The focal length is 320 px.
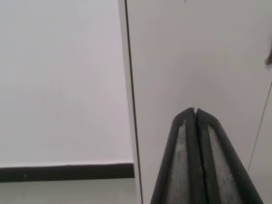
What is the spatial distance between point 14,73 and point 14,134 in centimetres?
24.4

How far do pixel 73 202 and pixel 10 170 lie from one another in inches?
10.12

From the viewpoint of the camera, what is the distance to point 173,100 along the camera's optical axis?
597mm

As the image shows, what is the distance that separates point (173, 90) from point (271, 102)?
203 mm

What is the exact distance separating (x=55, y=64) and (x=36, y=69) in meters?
0.06

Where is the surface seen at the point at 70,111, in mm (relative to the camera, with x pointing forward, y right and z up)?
(1015, -203, -32)

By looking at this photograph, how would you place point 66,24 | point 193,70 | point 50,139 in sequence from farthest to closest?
point 50,139
point 66,24
point 193,70

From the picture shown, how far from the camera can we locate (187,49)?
531 mm

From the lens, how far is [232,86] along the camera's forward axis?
1.911 feet

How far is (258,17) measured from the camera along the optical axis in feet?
1.64

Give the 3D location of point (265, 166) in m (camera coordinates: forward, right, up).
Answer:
(0.733, 0.316, -0.158)

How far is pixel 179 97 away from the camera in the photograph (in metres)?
0.59

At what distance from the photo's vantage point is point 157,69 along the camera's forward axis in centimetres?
55.2

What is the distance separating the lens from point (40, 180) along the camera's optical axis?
1.20m

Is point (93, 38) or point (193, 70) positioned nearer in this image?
point (193, 70)

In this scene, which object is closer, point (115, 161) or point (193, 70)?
point (193, 70)

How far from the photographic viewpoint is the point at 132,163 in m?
1.16

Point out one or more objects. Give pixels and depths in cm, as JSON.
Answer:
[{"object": "white cabinet", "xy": [198, 52], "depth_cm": 53.6}]
